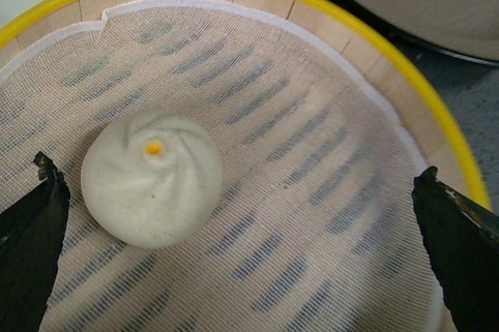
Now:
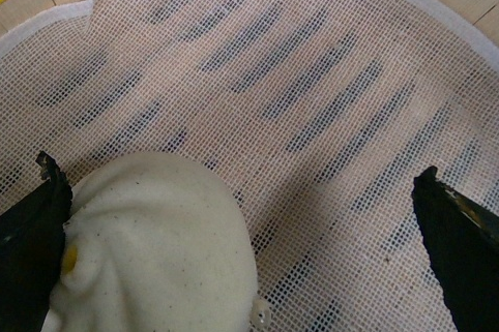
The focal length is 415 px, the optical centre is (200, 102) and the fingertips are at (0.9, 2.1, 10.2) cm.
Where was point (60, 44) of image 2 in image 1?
[79, 49]
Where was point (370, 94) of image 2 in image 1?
[280, 94]
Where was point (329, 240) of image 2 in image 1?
[250, 175]
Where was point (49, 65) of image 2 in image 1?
[71, 61]
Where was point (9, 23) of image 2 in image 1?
[54, 27]
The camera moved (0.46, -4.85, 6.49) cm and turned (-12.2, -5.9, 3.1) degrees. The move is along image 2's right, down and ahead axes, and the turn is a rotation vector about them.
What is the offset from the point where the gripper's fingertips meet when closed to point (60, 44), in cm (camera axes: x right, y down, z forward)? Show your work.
Match in image 1: (79, 49)
Lens distortion: small
With the camera's turn undone = (79, 49) rotated by (12.2, 5.9, -3.1) degrees = (114, -36)
Shift in y = -36 - 44 = -80 px
Pixels from centre = -36 - 102 = -138 px
Depth = (focal length * move down - pixels from centre * move ahead) / shift = (415 * (-4.85) - (-138) * 6.49) / (-80) = (-2012.75 - (-895.62)) / (-80) = -1117.13 / (-80) = 14.0 cm
Right of the camera = (x - centre x) * depth / focal length = (60 - 200) * 14.0 / 415 = -4.7 cm
Down from the camera = (y - centre y) * depth / focal length = (44 - 102) * 14.0 / 415 = -2.0 cm
Offset = (right, down, depth) - fingertips = (-4.7, -2.0, 14.0) - (0.9, 2.1, 10.2) = (-5.6, -4.1, 3.8) cm
Between the fingers? no
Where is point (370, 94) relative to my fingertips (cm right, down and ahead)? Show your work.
Match in image 1: (280, 94)
Lens distortion: small
With the camera's turn undone = (280, 94) rotated by (12.2, 5.9, -3.1) degrees = (325, -3)
Shift in y = -3 - 94 = -97 px
Pixels from centre = -3 - 102 = -105 px
Depth = (focal length * move down - pixels from centre * move ahead) / shift = (415 * (-4.85) - (-105) * 6.49) / (-97) = (-2012.75 - (-681.45)) / (-97) = -1331.3 / (-97) = 13.7 cm
Right of the camera = (x - centre x) * depth / focal length = (370 - 200) * 13.7 / 415 = 5.6 cm
Down from the camera = (y - centre y) * depth / focal length = (94 - 102) * 13.7 / 415 = -0.3 cm
Offset = (right, down, depth) - fingertips = (5.6, -0.3, 13.7) - (0.9, 2.1, 10.2) = (4.7, -2.4, 3.5) cm
Between the fingers? no
